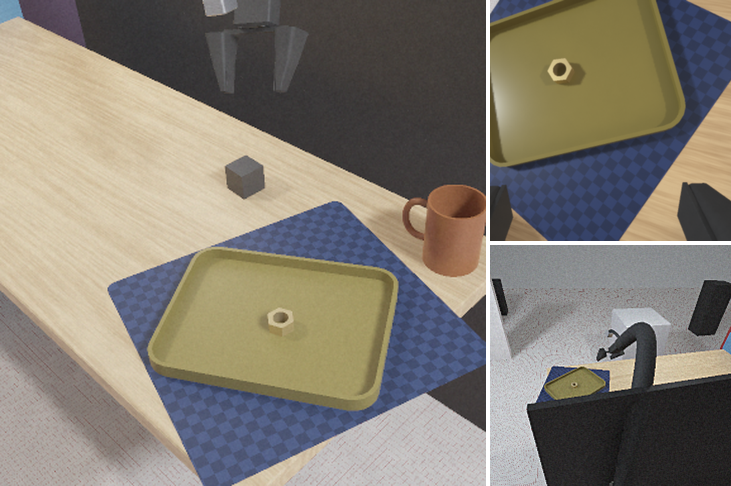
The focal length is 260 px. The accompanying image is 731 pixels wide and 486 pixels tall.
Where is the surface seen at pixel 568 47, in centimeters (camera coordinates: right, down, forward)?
(-6.4, -11.1, 38.8)

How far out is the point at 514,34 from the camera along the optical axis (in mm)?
404

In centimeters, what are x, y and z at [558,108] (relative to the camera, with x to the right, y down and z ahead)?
(-7.8, -1.8, 37.7)

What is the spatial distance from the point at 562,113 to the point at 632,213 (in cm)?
16.9

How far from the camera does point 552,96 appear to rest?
1.249ft

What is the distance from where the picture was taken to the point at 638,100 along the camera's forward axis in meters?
0.36

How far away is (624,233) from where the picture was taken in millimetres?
344

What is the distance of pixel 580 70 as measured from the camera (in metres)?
0.38

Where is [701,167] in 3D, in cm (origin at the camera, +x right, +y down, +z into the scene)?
(11.5, 6.0, 34.3)

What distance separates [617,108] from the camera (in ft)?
1.20

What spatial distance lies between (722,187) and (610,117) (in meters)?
0.17

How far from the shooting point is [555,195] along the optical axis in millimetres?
363

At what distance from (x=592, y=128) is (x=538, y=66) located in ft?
0.43

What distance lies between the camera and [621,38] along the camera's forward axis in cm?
37.8

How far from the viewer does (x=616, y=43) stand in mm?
378
